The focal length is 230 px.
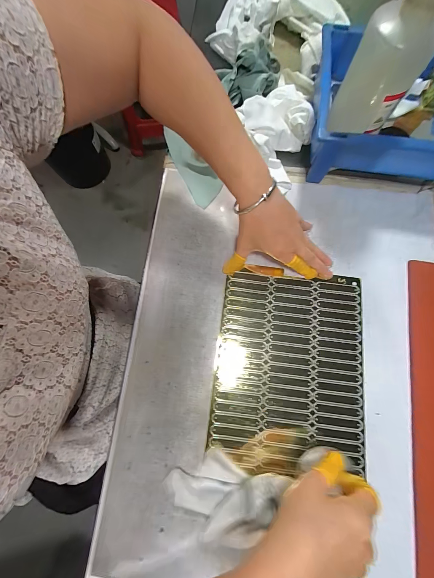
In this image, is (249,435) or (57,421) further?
(249,435)

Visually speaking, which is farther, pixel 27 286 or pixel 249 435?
pixel 249 435

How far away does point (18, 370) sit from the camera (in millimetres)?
184

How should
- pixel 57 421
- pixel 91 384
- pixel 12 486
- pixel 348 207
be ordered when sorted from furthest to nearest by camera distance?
pixel 348 207 > pixel 91 384 > pixel 57 421 > pixel 12 486

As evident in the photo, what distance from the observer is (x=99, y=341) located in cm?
34.5

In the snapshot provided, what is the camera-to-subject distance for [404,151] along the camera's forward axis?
297 mm

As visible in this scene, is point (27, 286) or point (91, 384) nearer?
point (27, 286)

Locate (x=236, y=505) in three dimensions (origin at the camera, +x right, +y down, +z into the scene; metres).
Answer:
(0.021, 0.231, 0.247)

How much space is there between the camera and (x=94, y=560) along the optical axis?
25.6cm

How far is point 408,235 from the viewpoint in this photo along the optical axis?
35.9 cm

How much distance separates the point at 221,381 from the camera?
30.1 centimetres

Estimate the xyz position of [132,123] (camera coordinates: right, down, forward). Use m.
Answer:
(-0.423, -0.836, 1.170)

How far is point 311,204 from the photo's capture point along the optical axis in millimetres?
365

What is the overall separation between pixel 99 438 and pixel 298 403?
319 millimetres

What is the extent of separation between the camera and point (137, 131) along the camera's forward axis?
1.21m

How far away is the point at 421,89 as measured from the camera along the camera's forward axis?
1.225 feet

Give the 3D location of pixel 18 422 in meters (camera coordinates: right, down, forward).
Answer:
(-0.144, 0.098, 0.169)

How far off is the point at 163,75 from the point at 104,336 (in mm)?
334

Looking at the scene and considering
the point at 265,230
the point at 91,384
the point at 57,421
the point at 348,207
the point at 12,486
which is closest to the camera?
the point at 12,486

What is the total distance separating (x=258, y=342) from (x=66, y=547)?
3.989 feet

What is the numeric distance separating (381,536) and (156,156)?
1588 millimetres

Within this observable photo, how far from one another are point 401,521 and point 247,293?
31.5 centimetres

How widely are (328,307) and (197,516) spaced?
0.30m
